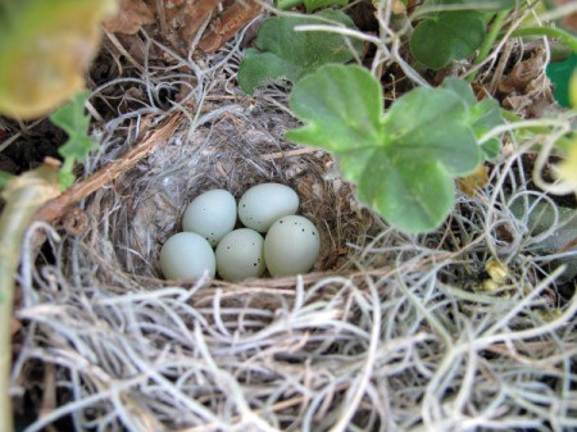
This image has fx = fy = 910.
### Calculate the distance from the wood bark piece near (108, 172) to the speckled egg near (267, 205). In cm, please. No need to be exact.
Close to 5 centimeters.

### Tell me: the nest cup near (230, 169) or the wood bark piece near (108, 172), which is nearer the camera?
The wood bark piece is closest.

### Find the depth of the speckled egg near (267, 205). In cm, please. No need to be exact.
The depth is 26 centimeters.

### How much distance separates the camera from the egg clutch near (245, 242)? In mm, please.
Somewhere near 260 millimeters.

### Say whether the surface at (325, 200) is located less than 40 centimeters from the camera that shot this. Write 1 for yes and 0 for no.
1

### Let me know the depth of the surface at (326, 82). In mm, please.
The camera is 208 millimeters from the surface at (326, 82).

